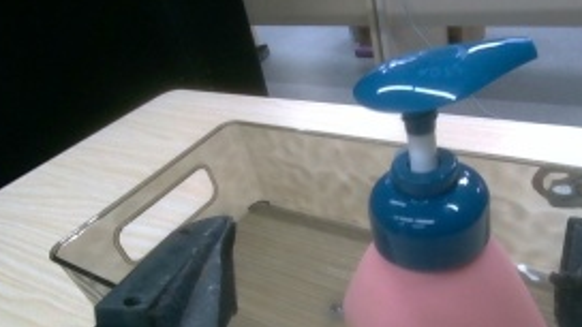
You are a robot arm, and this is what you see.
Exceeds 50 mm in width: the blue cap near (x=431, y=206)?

No.

